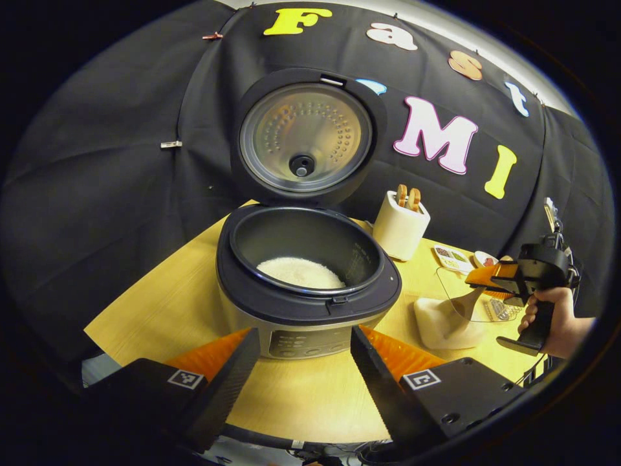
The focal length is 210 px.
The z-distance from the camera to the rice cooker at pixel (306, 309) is 16.8 cm.
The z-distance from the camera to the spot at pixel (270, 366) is 22.3 cm.
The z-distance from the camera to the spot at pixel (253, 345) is 11.8 cm.
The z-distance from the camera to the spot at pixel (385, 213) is 54.4 cm.
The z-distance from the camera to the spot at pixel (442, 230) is 77.3 cm.
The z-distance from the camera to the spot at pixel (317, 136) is 28.7 cm.
